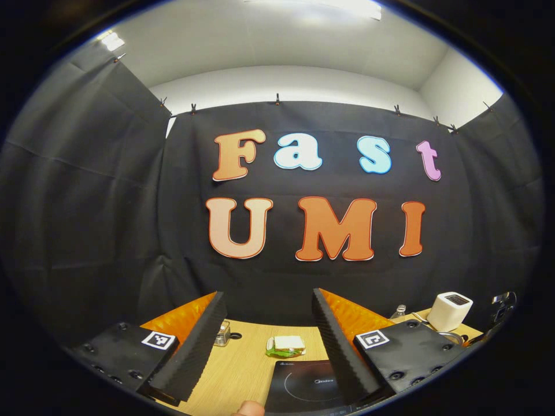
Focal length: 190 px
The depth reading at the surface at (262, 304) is 75.0 centimeters.
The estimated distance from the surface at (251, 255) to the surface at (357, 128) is 94.9 centimeters.
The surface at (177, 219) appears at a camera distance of 84.3 centimeters.
